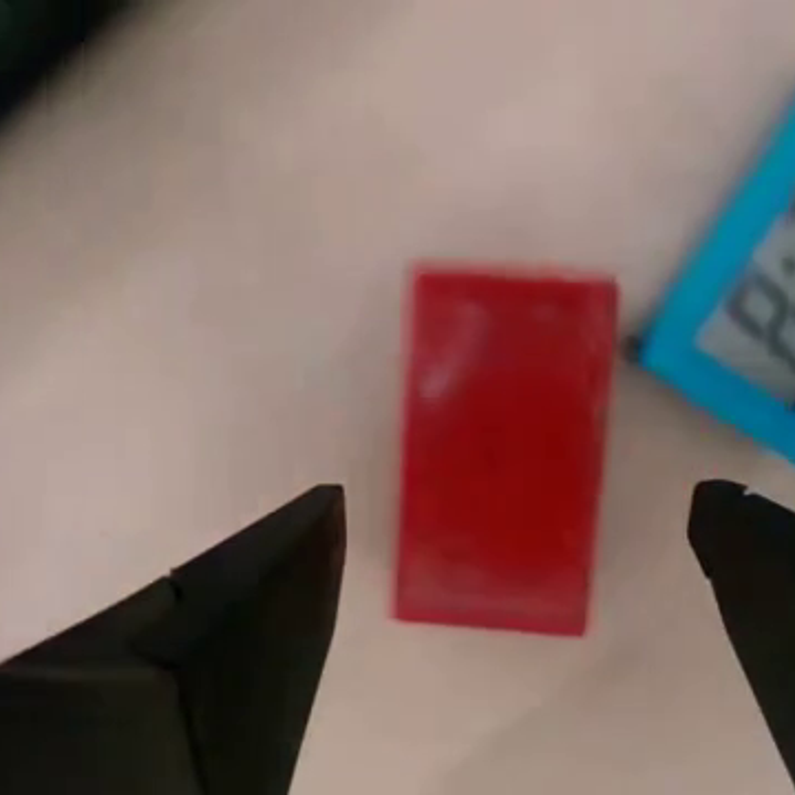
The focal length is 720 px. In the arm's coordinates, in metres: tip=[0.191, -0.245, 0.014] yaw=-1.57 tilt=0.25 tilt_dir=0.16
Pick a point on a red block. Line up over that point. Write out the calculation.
Red block: pixel (504, 451)
Spot straight below the gripper: (532, 494)
Offset right in the picture ≈ -0.005 m
Offset up in the picture ≈ 0.008 m
Picture right, in the arm's axes = (cos(yaw), sin(yaw)) = (cos(-1.57), sin(-1.57)) = (0.001, -1.000)
Picture up, in the arm's axes = (-sin(yaw), cos(yaw)) = (1.000, 0.001)
Move = offset right × picture right + offset up × picture up = -0.005 × (0.001, -1.000) + 0.008 × (1.000, 0.001) = (0.008, 0.005) m
Goal = tip + move = (0.191, -0.245) + (0.008, 0.005) = (0.199, -0.240) m
Length of the move = √(0.008² + 0.005²) = 0.009 m
Already lined up (within 0.02 m)? 0.009 < 0.02, so yes
